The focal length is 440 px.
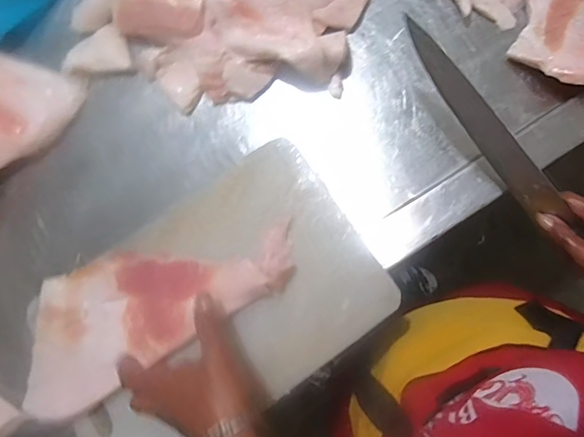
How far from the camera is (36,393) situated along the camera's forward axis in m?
0.528

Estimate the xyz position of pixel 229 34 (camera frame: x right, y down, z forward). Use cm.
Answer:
(-7.2, -22.2, 52.5)

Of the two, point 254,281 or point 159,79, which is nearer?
point 254,281

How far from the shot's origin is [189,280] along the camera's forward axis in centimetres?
50.5

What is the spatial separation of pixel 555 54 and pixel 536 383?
1.204 feet

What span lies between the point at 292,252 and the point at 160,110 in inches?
9.37

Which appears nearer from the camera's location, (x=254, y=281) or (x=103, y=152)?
(x=254, y=281)

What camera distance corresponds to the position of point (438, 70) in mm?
418

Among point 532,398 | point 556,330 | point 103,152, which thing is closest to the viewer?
point 532,398

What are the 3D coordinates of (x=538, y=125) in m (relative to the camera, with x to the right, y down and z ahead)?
(0.295, -0.111, 0.479)

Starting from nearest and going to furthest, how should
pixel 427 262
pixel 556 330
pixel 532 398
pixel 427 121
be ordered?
pixel 532 398, pixel 556 330, pixel 427 121, pixel 427 262

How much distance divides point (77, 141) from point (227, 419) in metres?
0.376

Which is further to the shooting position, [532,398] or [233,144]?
[233,144]

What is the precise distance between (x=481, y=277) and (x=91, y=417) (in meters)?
1.026

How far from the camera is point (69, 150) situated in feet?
1.900

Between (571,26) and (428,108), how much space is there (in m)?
0.204

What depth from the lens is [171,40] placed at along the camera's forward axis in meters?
0.548

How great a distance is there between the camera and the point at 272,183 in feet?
1.698

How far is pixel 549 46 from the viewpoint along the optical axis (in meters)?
0.464

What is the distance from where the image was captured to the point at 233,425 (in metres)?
0.392

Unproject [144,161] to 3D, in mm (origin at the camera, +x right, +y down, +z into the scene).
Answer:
(-170, -73, 561)

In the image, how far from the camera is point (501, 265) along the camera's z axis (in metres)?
1.208

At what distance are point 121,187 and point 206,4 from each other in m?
0.240
